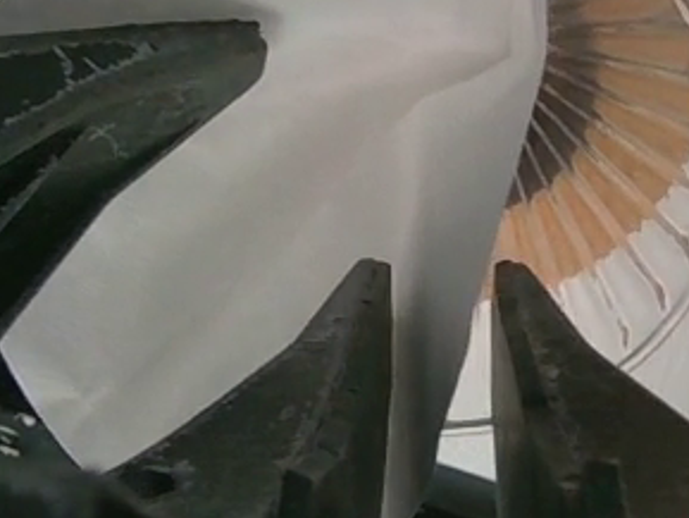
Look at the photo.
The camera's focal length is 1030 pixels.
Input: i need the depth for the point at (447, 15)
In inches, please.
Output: Around 5.6 inches.
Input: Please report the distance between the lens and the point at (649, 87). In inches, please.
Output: Around 7.6 inches.
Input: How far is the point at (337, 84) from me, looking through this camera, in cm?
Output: Around 14.8 centimeters.
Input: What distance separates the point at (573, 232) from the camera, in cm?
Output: Around 20.8 centimeters.
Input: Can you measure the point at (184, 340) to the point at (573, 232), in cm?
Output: Around 8.5 centimeters.
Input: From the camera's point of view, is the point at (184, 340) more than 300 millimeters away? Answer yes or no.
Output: No.
